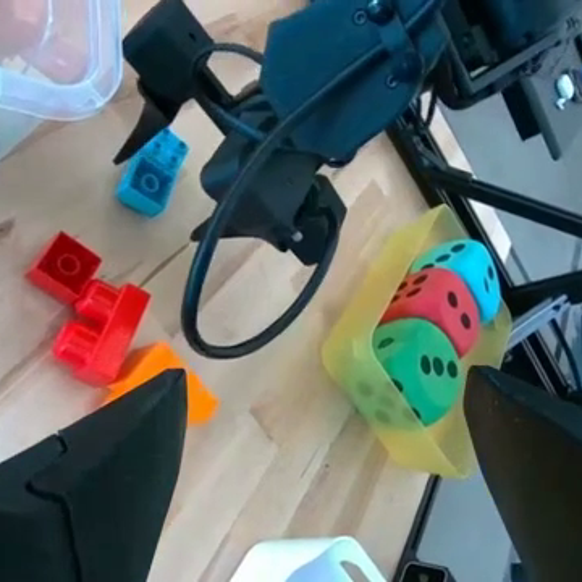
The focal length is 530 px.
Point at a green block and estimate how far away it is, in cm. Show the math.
Location: (414, 348)
Opposite edges: (395, 322), (451, 407)
Span in pixels = sqrt((451 - 395)^2 + (407 - 322)^2) = 102 px
Real span ≈ 9.3 cm
Depth = focal length * real span / span in pixels = 530 * 9.3 / 102 = 48.3 cm
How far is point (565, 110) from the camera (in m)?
1.075
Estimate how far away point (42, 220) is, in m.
0.342
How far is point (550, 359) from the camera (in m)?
0.842
